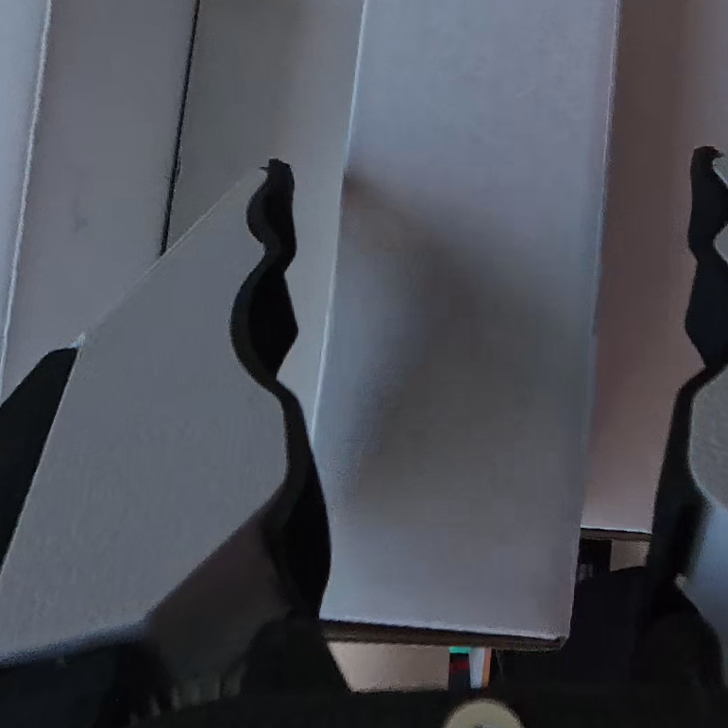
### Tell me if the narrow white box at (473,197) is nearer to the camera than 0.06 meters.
nope

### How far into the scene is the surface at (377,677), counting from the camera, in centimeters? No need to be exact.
About 152 centimeters from the camera.

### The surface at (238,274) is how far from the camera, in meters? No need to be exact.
0.10 meters, roughly.

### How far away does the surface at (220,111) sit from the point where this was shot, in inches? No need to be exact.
Its depth is about 8 inches.

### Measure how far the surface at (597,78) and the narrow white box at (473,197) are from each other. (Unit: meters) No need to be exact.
They're about 0.03 meters apart.

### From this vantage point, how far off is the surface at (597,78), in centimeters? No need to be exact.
I'd estimate 14 centimeters.

